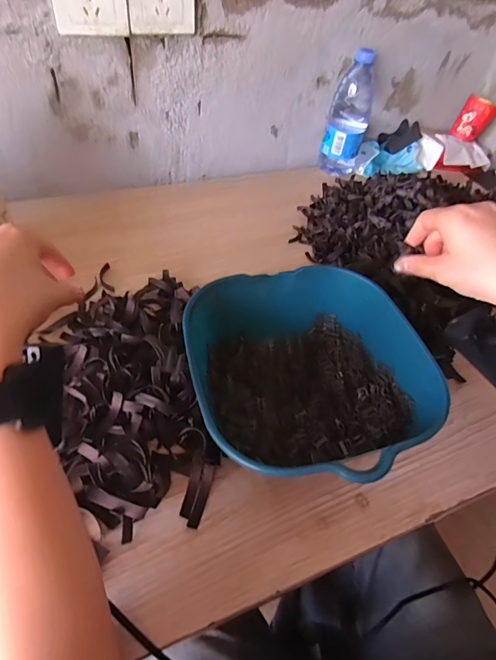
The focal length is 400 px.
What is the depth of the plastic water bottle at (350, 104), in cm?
69.4
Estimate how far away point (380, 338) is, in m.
0.339
